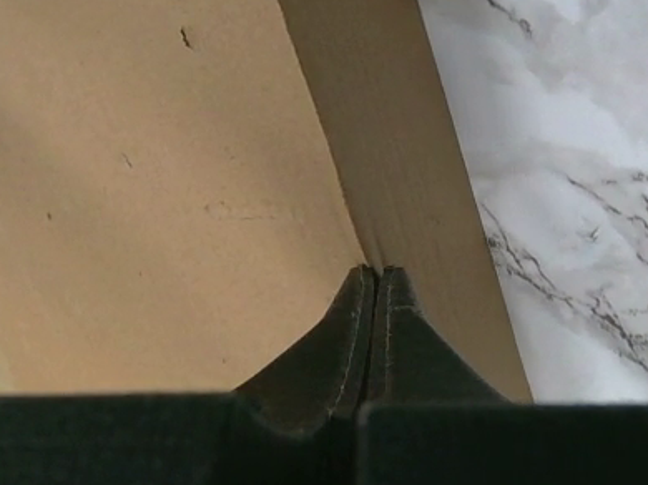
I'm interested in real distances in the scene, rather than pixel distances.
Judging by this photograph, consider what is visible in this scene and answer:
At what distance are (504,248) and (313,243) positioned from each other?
2.41 inches

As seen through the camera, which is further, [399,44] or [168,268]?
[168,268]

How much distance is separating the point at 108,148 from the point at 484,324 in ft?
0.406

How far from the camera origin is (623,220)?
165 mm

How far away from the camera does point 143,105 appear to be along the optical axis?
18.7 centimetres

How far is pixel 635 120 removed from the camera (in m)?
0.152

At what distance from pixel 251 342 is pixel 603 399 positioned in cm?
10.8

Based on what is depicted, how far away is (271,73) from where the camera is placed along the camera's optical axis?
0.153m

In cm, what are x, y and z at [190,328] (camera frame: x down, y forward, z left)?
(2.6, 20.8, 4.0)

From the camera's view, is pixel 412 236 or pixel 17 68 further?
pixel 17 68

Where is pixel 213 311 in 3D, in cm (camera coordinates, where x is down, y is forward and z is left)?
(2.0, 19.8, 3.2)

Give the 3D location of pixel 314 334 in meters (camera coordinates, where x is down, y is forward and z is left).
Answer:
(0.014, 0.103, 0.001)

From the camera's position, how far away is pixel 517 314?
0.644 feet

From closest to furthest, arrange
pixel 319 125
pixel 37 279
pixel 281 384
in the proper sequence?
pixel 281 384 → pixel 319 125 → pixel 37 279

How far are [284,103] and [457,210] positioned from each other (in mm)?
57

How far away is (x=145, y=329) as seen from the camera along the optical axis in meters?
0.225

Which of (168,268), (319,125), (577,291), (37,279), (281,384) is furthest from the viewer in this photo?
(37,279)

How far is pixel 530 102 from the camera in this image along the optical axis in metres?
0.165

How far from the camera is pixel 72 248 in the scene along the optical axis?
0.235m

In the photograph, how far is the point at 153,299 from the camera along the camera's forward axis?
21.5cm

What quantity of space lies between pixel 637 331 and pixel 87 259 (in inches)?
6.99

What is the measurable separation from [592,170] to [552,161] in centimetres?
1.1

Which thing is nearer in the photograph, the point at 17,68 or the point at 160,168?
the point at 160,168
